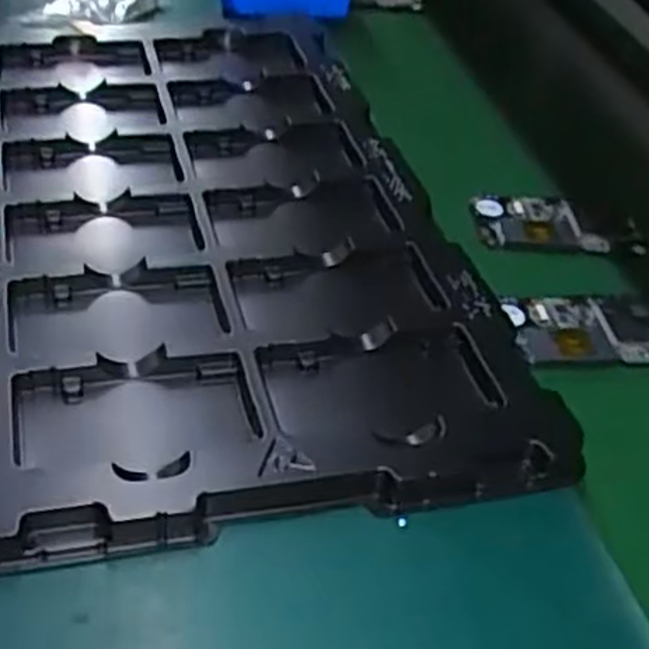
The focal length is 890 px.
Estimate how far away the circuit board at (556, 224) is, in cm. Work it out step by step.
Endpoints: (475, 223), (641, 234)
True size ≈ 12.6 cm
Apparent size = √((641 − 475)² + (234 − 223)²) = 166 px
Depth = focal length × true size / apparent size = 890 × 12.6 / 166 = 67.6 cm
